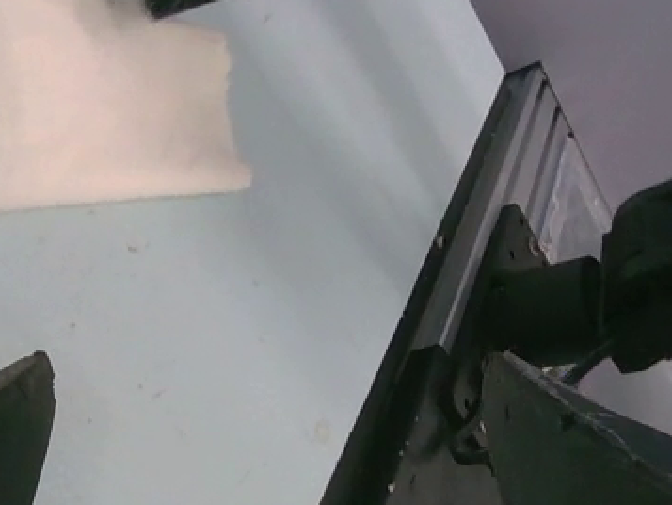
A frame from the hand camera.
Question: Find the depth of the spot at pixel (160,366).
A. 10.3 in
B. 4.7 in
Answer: A

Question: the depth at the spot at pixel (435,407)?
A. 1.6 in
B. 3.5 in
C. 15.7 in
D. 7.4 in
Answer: C

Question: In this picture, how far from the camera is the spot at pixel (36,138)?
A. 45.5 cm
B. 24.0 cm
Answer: B

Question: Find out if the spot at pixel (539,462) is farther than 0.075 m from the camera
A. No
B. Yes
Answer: B

